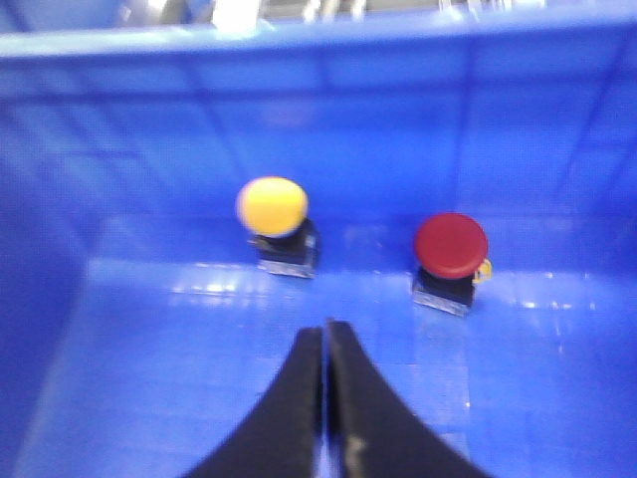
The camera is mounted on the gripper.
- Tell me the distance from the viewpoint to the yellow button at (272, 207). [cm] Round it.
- 29 cm
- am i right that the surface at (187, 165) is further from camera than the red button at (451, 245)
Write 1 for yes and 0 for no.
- 1
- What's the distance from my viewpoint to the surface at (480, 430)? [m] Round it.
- 0.28 m
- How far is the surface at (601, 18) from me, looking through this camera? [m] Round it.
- 0.21 m
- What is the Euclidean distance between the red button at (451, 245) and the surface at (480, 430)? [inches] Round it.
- 4 in
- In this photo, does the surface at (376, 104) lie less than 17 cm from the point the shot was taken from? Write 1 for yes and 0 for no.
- 0
